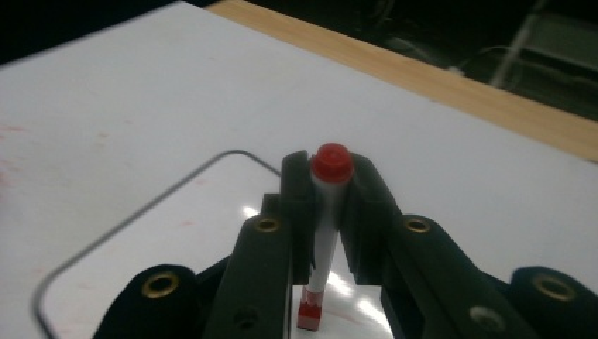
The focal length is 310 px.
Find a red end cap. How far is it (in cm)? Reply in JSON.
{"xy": [330, 161], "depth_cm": 8.4}
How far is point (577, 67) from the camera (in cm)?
120.0
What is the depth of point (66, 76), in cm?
32.4
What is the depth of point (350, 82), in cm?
31.9
